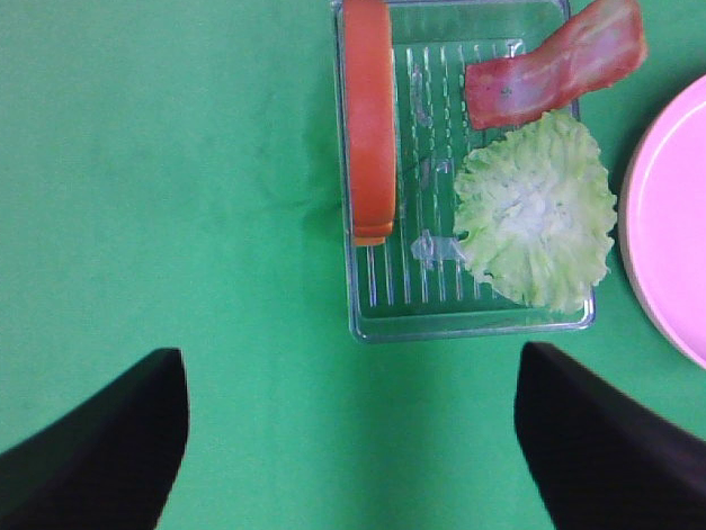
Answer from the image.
In terms of depth, which comes first from the camera: point <169, 84> or point <587, 20>? Answer in a sentence. Comparing point <169, 84> and point <587, 20>, the smaller distance from the camera belongs to point <587, 20>.
Tell me how far into the scene point <602, 29> sits, measured from the camera. Use cm. Answer in a sentence. Measured from the camera, point <602, 29> is 27.9 cm away.
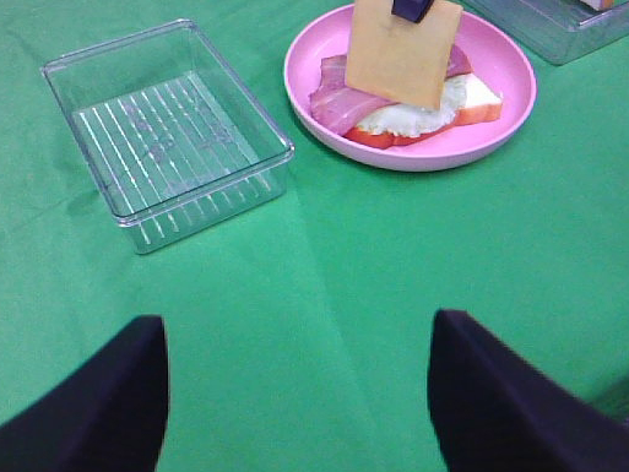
In terms of depth, which comes first from the camera: point <527, 367> or point <250, 199>? Answer in a sentence. Comparing point <527, 367> and point <250, 199>, the smaller distance from the camera belongs to point <527, 367>.
Tell me how far into the scene point <49, 248> sits, measured from the camera. Use cm. Answer in a sentence. Measured from the camera, point <49, 248> is 42.9 cm away.
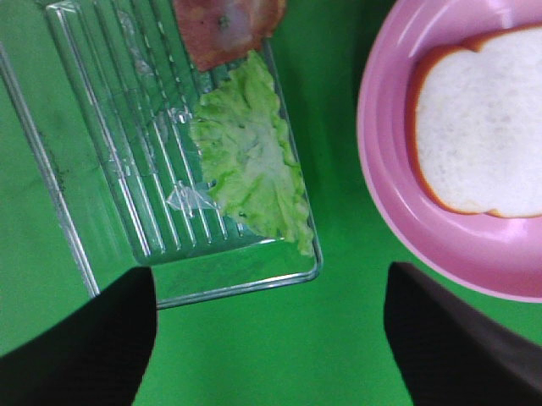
In terms of depth, which comes first from the camera: point <223, 203> or point <455, 384>? Answer in a sentence. Comparing point <223, 203> and point <455, 384>, the smaller distance from the camera belongs to point <455, 384>.
Tell me how far into the scene point <422, 17> sits, measured from the camera. Use cm. Answer in a sentence. Measured from the camera, point <422, 17> is 22.1 cm away.
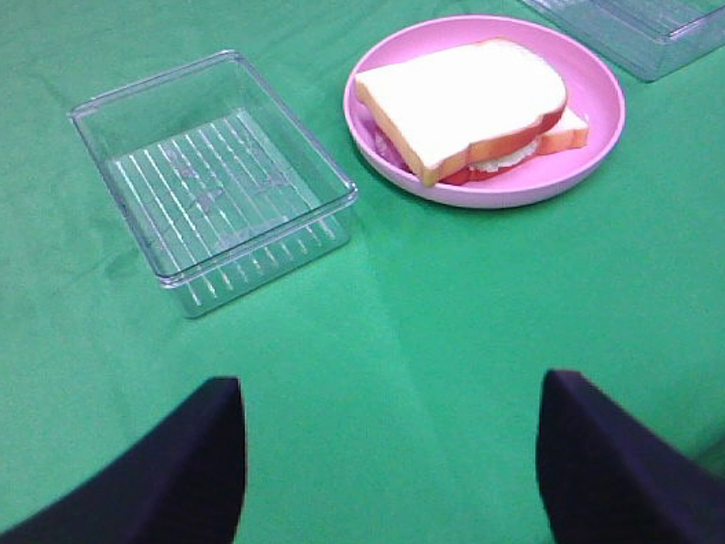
In terms of depth, which comes first from the camera: point <209, 517> or point <698, 452>? Answer in a sentence. Comparing point <209, 517> and point <698, 452>, the smaller distance from the camera belongs to point <209, 517>.
Tell me how far into the scene point <355, 0> sits, measured from the camera. Use cm. Answer in a sentence. Measured from the camera, point <355, 0> is 65.4 cm away.
